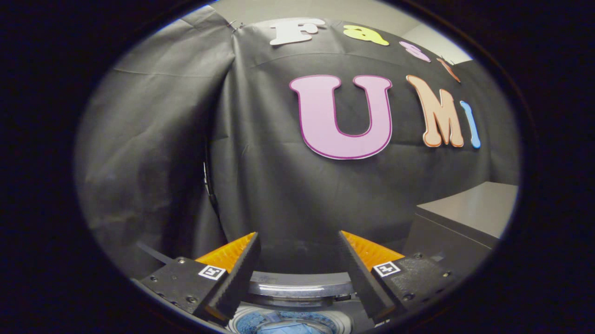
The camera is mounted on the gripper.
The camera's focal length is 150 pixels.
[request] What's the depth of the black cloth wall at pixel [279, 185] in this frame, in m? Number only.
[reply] 0.325
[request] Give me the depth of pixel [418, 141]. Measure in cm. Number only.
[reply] 29.4
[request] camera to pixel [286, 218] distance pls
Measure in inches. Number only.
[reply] 12.8
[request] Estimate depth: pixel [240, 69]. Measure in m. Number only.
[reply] 0.308
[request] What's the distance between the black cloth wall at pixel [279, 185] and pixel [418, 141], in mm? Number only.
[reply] 365
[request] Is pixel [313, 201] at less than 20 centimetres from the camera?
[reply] No
